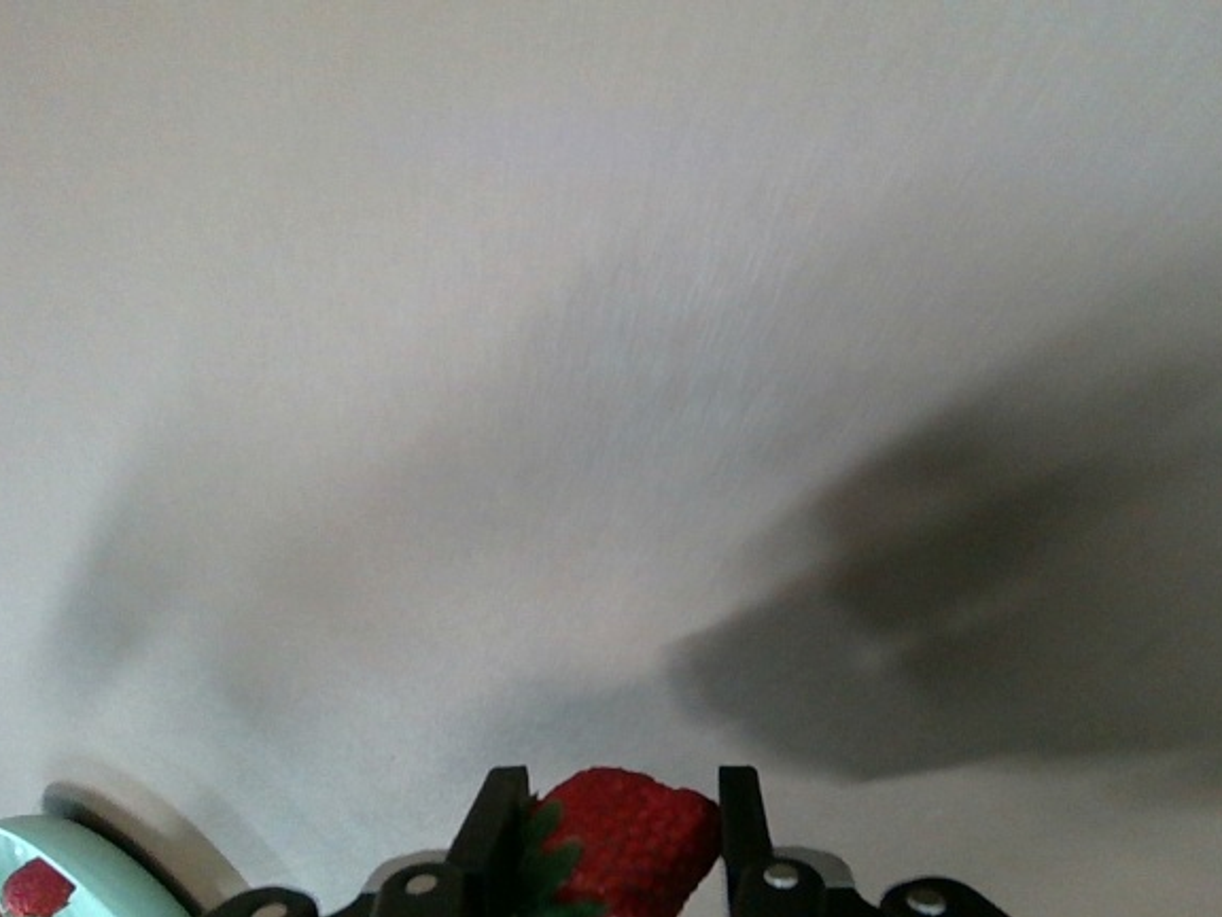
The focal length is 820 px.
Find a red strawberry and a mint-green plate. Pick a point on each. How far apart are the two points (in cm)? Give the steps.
Red strawberry: at (622, 848), depth ≈ 13.5 cm
Mint-green plate: at (117, 913), depth ≈ 34.5 cm
Gap in the image plane ≈ 25.6 cm
Depth gap = 34.5 − 13.5 = 21.0 cm
Straight-line distance = √(gap in the image plane² + depth gap²) = √(25.6² + 21.0²) = 33.1 cm
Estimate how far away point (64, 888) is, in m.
0.40
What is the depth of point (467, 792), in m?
0.24
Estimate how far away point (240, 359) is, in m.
0.20
